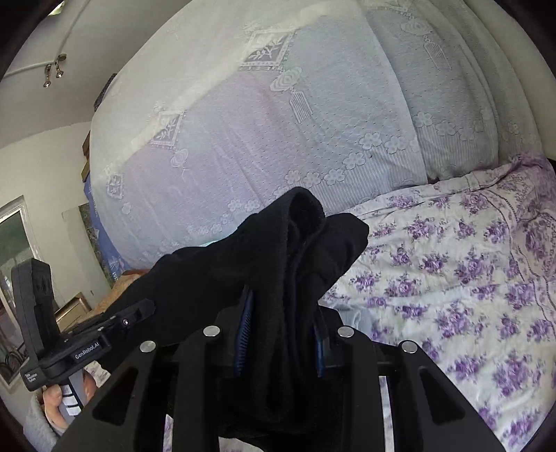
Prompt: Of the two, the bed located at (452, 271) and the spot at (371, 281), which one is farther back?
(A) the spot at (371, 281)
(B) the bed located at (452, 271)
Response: (A) the spot at (371, 281)

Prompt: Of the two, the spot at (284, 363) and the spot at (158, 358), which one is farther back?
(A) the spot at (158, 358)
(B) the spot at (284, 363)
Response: (B) the spot at (284, 363)

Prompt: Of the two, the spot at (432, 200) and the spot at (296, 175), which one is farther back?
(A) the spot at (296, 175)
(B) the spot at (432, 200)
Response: (A) the spot at (296, 175)

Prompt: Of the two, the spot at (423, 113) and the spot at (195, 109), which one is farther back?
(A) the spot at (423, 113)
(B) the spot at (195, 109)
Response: (B) the spot at (195, 109)

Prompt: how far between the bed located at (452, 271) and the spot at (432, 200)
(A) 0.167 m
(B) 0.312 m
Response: (A) 0.167 m

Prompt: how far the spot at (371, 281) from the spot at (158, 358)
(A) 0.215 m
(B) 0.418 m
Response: (B) 0.418 m

